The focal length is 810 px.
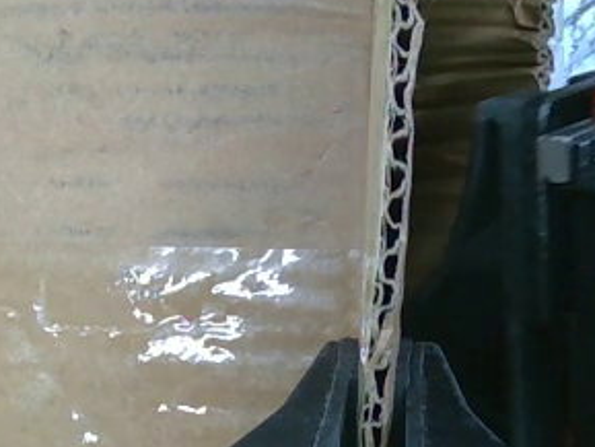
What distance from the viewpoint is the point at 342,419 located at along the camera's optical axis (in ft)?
0.339

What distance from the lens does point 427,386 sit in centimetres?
11.3

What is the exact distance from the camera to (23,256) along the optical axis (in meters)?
0.230

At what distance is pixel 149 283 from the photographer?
21.5cm

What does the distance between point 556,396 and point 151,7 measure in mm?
148

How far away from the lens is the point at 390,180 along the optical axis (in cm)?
11.6

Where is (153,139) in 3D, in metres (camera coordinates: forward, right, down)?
(0.221, -0.037, -0.022)

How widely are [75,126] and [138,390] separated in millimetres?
74

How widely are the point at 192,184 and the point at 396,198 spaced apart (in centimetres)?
10.6

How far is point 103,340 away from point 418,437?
0.138 metres

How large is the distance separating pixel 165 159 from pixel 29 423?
0.254ft

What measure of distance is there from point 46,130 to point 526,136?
0.133m

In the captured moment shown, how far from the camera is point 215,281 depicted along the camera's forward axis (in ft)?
0.682

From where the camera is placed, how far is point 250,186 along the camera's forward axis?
0.686ft

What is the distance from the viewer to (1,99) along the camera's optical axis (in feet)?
0.790

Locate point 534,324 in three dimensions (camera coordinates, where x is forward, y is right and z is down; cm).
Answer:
(17.3, 5.2, 2.2)

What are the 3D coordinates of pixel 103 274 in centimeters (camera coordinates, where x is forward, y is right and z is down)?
(21.9, -4.9, 1.4)

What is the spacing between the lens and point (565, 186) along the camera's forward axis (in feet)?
0.530
